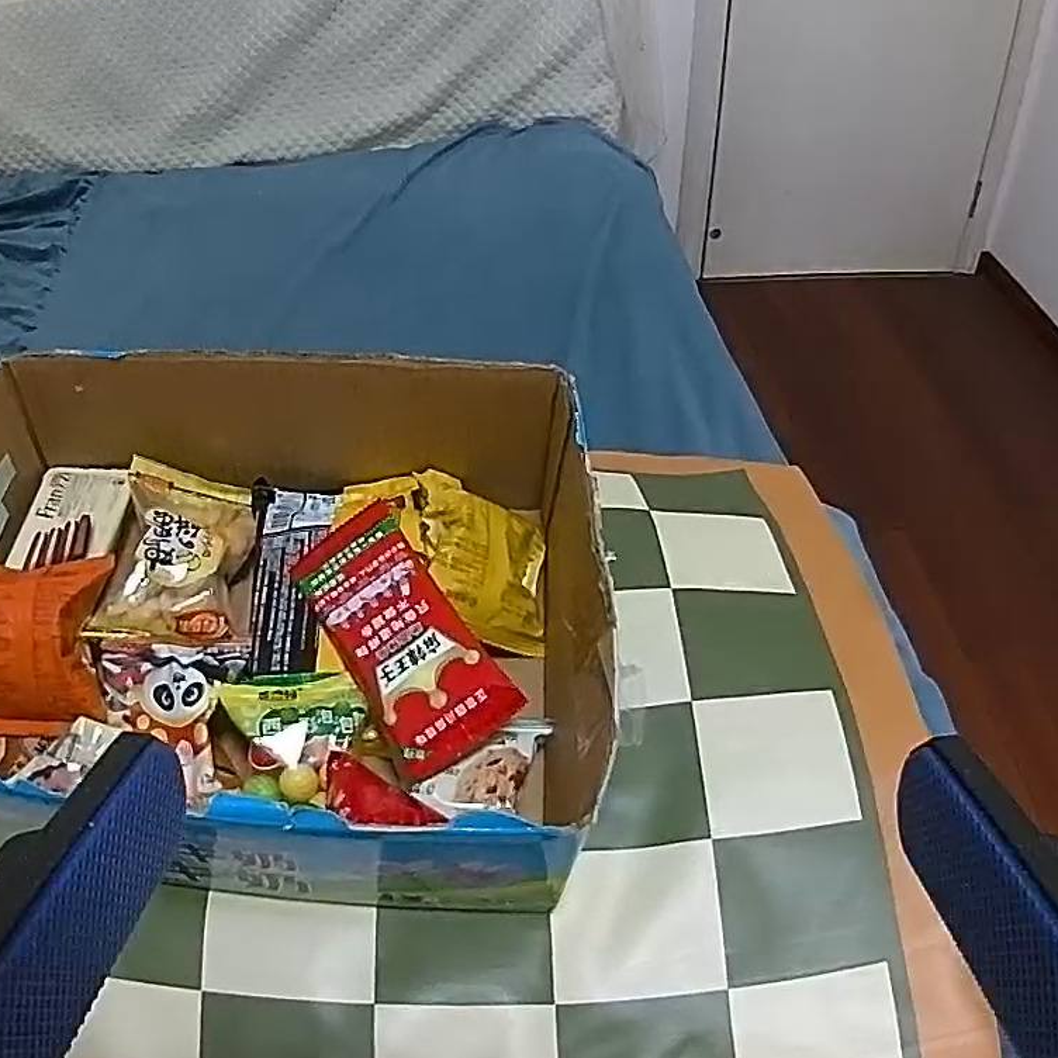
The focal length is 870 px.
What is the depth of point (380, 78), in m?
1.482
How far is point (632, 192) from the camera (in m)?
1.410
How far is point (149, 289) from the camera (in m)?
1.230
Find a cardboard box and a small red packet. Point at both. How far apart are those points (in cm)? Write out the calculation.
Cardboard box: at (314, 422), depth: about 45.2 cm
Small red packet: at (439, 695), depth: about 35.6 cm
Offset across the image: about 14.4 cm
Depth offset = 45.2 - 35.6 = 9.6 cm
Distance = sqrt(offset across the image^2 + depth offset^2) = sqrt(14.4^2 + 9.6^2) = 17.3 cm
